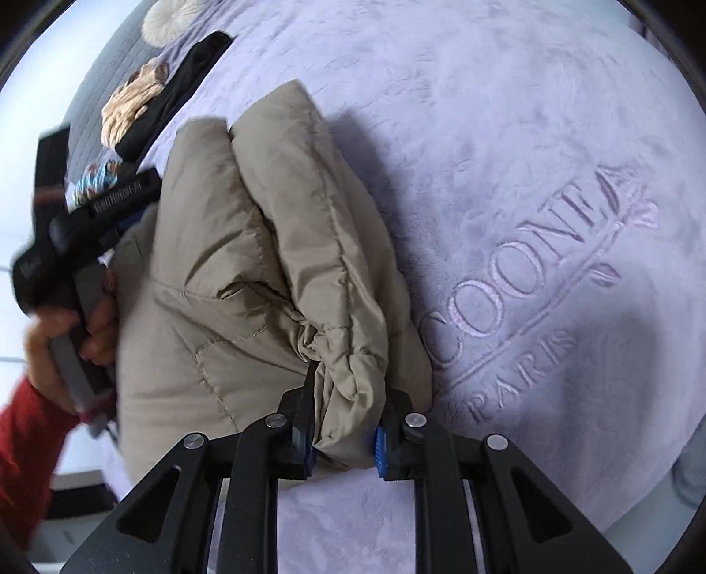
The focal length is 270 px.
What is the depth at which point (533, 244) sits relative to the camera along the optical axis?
115mm

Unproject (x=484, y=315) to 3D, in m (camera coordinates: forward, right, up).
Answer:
(0.125, 0.070, -0.007)

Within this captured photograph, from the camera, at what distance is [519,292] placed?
11.7 centimetres

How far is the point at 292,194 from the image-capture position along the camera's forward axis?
111 mm

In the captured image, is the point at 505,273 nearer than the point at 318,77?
Yes

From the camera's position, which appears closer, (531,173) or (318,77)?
(531,173)

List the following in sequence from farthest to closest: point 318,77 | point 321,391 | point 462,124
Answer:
point 318,77 → point 462,124 → point 321,391

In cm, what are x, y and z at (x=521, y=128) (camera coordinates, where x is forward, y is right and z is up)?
(12.1, 11.3, 11.1)

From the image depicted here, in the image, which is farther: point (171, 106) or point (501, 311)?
point (171, 106)

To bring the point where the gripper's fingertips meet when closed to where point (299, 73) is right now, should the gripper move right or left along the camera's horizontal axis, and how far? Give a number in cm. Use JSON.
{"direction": "left", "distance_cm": 5.8}

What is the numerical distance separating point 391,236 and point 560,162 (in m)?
0.120

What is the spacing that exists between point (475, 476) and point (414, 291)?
0.101 metres

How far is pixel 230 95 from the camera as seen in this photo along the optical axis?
12.13 inches

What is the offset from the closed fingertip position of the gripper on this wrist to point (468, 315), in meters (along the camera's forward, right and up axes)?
(0.000, 0.061, 0.029)

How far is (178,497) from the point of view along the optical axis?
0.044 metres

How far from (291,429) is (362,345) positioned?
0.122 ft

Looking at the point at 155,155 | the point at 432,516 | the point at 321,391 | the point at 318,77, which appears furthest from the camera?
the point at 155,155

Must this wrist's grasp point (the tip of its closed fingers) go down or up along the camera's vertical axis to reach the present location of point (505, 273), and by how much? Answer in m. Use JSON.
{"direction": "up", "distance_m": 0.050}

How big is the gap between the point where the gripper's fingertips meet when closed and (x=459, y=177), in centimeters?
12.8

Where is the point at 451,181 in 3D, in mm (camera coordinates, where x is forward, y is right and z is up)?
(142, 62, 71)

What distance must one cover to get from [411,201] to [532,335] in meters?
0.103

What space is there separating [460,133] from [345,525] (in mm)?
277

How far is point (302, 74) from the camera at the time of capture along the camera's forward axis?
230 mm

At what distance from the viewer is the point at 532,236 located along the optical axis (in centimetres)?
11.6

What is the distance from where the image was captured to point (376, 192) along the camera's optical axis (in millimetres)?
165

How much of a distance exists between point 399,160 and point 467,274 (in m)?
0.089

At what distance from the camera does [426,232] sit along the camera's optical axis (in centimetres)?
14.6
